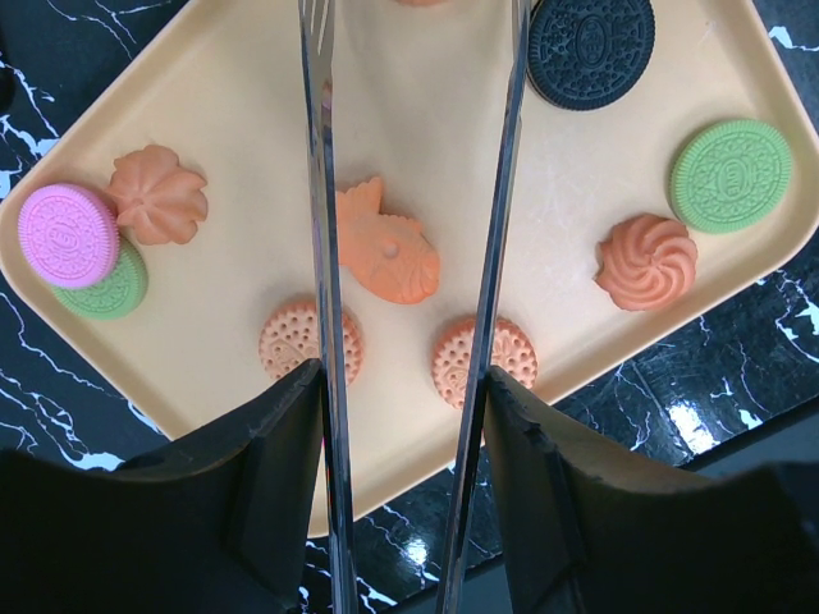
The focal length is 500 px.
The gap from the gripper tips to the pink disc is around 0.17 meters.
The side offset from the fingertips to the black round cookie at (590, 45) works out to 0.07 meters right.
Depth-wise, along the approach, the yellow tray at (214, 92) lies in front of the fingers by 0.12 meters.
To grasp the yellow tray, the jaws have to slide left.
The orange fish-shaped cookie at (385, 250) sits 0.07 meters from the gripper's fingertips.
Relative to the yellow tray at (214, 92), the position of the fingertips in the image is lower.
